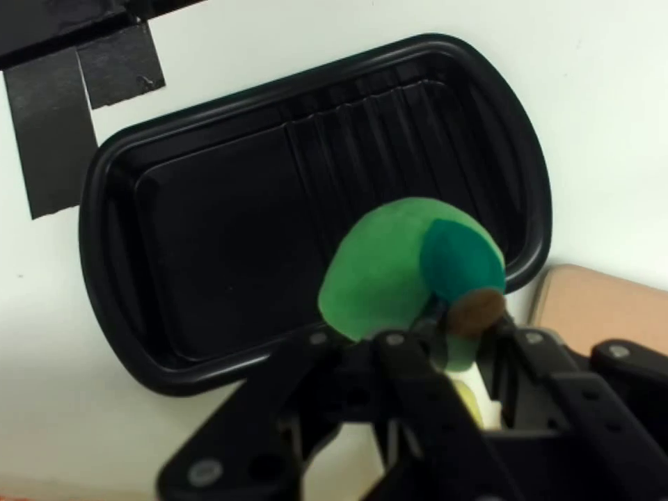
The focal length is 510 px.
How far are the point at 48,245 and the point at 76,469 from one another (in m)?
0.13

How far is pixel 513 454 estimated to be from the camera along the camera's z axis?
3.45 inches

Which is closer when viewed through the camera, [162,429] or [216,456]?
[216,456]

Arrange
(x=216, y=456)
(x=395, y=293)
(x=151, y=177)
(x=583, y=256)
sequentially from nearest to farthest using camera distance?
(x=216, y=456) → (x=395, y=293) → (x=583, y=256) → (x=151, y=177)

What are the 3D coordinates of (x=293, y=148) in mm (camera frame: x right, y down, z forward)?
(-24, -61, 307)

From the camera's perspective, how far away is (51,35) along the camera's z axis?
38.3 centimetres

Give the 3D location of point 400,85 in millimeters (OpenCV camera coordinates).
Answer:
(40, -99, 306)

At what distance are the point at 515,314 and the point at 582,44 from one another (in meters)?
0.17

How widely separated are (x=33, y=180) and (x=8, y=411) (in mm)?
138

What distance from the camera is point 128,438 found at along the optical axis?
11.50 inches

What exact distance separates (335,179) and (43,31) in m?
0.26

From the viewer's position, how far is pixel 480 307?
0.459ft

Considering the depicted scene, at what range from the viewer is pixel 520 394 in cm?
11.7

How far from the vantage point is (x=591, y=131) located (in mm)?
295

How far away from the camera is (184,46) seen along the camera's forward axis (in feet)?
1.09

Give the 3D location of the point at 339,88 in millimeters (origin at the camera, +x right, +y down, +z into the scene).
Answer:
(3, -93, 295)

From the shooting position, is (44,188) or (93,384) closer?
(93,384)

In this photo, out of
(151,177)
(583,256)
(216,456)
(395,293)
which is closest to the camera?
(216,456)

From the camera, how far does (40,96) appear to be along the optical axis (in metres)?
0.34

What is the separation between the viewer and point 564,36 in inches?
12.09

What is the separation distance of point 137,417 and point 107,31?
24.4 centimetres

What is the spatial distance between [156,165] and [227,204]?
49mm

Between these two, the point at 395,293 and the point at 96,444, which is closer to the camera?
the point at 395,293
